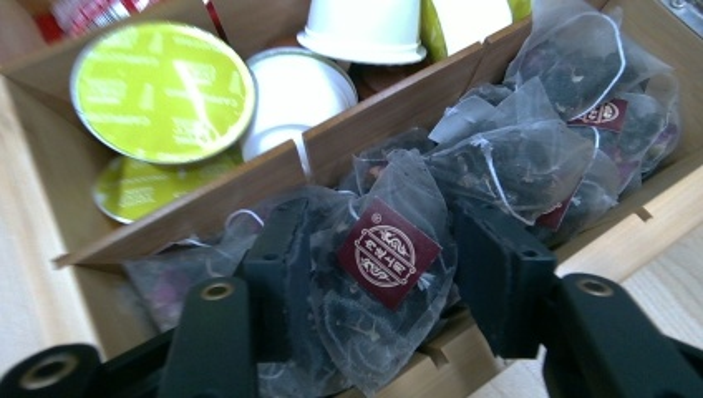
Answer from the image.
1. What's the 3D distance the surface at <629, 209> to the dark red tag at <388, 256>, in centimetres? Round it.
Roughly 7 cm.
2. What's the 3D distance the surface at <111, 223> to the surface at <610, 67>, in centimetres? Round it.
Roughly 18 cm.
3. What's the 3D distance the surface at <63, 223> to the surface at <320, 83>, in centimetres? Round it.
Roughly 9 cm.
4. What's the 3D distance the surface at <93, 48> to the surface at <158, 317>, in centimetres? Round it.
Roughly 9 cm.
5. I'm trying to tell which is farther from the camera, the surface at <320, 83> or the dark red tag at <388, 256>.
The surface at <320, 83>.
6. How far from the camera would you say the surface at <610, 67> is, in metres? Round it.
Roughly 0.12 m.
